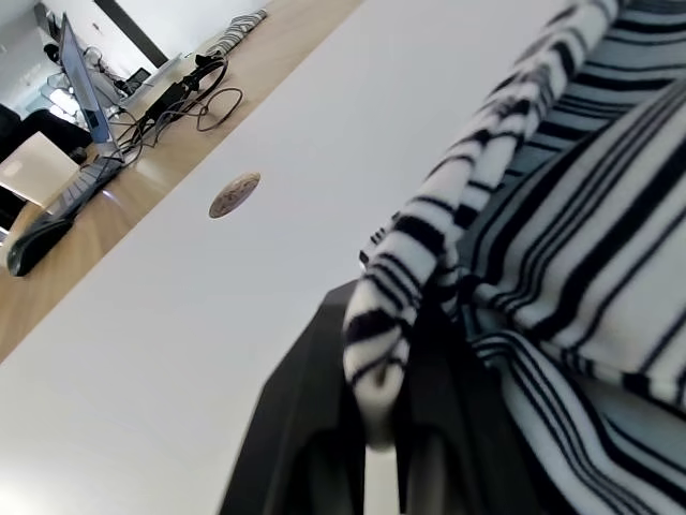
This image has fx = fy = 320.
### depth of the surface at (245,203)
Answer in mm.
Estimated at 294 millimeters.

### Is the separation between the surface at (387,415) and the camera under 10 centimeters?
yes

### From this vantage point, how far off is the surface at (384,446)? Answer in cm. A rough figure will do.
Roughly 6 centimeters.

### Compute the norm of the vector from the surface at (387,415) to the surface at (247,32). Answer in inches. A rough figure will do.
My estimate is 38 inches.

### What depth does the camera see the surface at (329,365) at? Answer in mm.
Close to 61 millimeters.

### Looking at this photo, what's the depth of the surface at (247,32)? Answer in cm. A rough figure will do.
About 77 centimeters from the camera.

